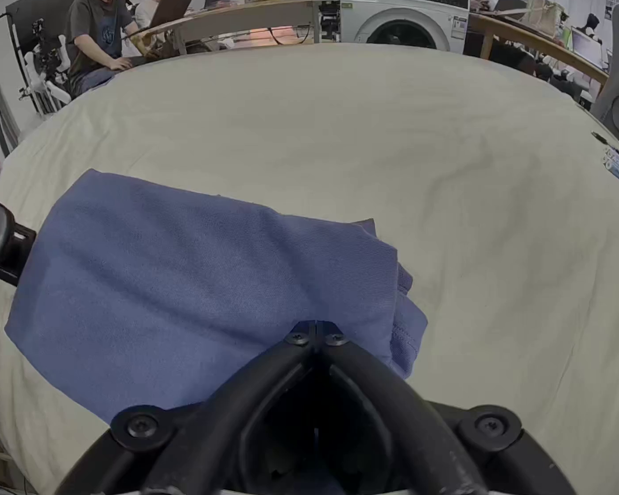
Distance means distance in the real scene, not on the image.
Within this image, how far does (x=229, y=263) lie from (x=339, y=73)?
1.389ft

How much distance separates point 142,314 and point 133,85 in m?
0.769

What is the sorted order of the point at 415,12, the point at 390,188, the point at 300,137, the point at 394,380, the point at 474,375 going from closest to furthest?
the point at 394,380 < the point at 474,375 < the point at 390,188 < the point at 300,137 < the point at 415,12

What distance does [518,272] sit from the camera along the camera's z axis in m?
0.134

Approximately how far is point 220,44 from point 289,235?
1853mm

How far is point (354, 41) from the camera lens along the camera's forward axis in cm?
86.7

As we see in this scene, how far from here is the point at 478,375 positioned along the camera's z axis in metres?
0.103

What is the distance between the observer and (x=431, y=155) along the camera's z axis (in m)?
0.211

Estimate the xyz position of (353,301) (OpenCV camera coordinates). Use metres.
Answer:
(0.019, 0.024, 0.107)

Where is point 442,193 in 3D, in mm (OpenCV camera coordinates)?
(107, -41, 181)

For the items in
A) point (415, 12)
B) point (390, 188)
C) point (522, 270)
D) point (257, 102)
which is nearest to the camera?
point (522, 270)

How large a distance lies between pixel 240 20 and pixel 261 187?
109.0cm

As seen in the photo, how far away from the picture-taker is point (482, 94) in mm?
326

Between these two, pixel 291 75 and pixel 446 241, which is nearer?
pixel 446 241

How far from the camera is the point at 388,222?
0.167 meters

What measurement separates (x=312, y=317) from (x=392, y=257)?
4.6 centimetres

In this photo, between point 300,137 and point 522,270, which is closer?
point 522,270

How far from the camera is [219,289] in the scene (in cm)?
11.2

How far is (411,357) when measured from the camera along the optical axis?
111 mm

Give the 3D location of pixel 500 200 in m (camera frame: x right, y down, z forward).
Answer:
(0.164, -0.035, 0.172)

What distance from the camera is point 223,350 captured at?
11.2cm

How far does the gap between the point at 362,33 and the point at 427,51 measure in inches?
16.82

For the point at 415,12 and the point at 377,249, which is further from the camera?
the point at 415,12
